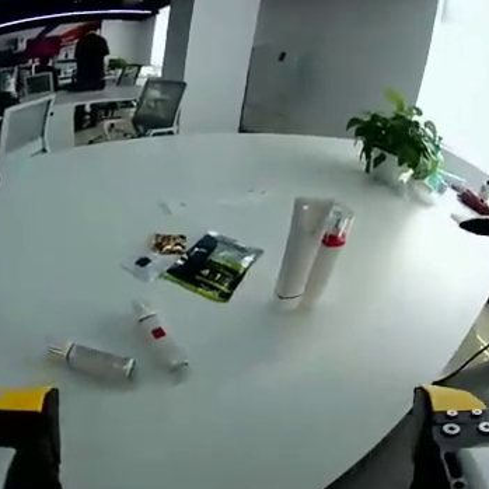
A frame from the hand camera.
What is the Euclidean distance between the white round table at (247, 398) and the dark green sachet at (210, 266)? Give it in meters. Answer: 0.240 meters
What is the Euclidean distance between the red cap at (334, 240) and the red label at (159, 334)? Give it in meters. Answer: 0.260 meters
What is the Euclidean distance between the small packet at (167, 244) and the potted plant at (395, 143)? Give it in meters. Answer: 0.899 meters
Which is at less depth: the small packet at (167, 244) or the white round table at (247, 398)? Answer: the white round table
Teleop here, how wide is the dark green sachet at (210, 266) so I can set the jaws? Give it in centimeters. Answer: 11.4 centimeters
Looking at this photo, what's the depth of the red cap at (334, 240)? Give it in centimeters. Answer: 38.8 centimeters
